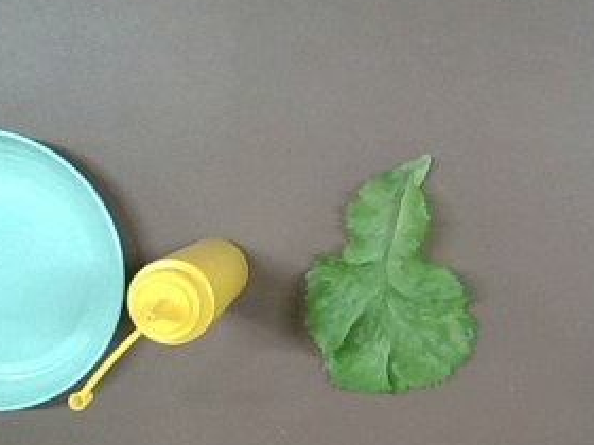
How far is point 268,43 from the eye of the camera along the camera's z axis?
577 millimetres

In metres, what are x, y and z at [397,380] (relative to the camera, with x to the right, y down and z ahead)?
(0.072, 0.113, 0.577)

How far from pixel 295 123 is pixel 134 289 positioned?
7.43 inches

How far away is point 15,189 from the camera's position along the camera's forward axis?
1.968 feet

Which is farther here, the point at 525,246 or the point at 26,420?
the point at 26,420

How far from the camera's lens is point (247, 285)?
59.3cm

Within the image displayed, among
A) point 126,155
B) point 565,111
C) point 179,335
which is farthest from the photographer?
point 126,155

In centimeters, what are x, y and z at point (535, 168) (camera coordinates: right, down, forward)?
(16.6, -3.8, 56.1)

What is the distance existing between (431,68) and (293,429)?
276 mm

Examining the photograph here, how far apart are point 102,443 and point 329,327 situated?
0.642 ft

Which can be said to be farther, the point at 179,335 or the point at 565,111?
the point at 565,111

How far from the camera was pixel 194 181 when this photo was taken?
1.941ft

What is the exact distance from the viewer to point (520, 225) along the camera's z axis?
56.6 centimetres

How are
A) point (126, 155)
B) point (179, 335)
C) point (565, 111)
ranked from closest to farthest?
1. point (179, 335)
2. point (565, 111)
3. point (126, 155)

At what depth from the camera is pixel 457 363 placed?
1.862ft

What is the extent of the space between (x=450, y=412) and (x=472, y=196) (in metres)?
0.158

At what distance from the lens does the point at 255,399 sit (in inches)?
23.63

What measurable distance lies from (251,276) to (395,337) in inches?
4.40

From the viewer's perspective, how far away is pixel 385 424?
1.936 feet

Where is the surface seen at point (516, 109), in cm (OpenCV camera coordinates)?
(15.2, -7.8, 55.9)

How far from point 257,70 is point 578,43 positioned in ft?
0.721

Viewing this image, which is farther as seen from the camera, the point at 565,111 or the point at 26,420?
the point at 26,420

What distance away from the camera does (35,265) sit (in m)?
0.604
